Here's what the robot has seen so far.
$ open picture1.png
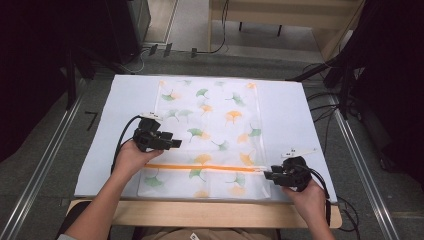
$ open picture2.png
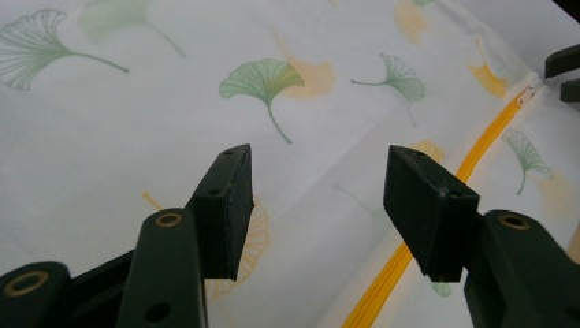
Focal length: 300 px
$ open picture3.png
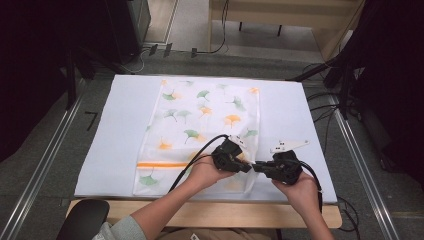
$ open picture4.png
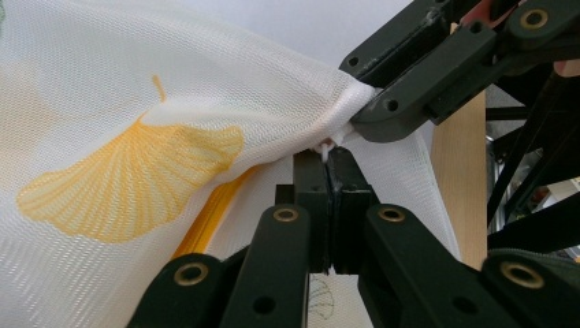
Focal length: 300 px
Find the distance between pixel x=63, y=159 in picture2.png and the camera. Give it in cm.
I'd estimate 14.0 cm.

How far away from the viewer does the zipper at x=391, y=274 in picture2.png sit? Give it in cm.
Around 16.5 cm.

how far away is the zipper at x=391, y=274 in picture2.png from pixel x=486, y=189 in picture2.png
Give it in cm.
The distance is about 10.6 cm.

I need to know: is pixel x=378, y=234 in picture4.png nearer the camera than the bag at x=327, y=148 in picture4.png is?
Yes

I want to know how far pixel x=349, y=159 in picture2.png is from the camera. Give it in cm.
It's roughly 18.7 cm from the lens.

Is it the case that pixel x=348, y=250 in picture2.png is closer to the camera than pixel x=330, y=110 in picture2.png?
Yes

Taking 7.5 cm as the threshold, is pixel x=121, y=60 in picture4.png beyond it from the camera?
Yes

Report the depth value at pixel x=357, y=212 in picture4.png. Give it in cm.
Roughly 8.0 cm from the viewpoint.

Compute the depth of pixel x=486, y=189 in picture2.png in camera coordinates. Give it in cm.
21.3 cm from the camera.

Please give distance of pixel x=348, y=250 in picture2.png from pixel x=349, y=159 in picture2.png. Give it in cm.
That's roughly 5.7 cm.

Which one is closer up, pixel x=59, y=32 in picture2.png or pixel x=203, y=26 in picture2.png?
Pixel x=59, y=32 in picture2.png.

